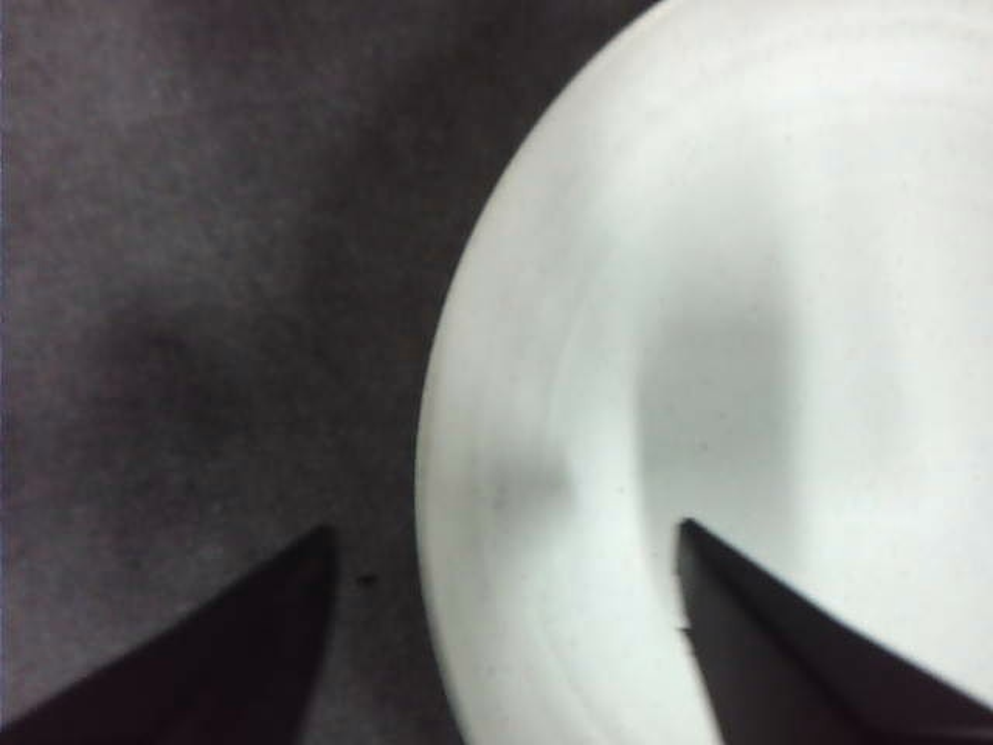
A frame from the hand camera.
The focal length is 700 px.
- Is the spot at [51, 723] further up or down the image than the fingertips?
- down
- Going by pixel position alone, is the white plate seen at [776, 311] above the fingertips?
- yes
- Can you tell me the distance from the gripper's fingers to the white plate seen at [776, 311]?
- ~2.9 inches
